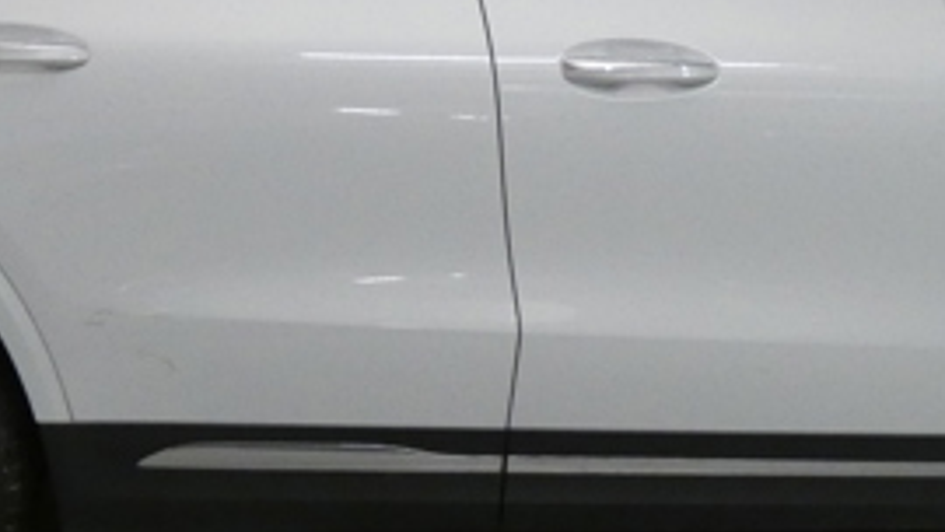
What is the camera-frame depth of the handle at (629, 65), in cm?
359.1
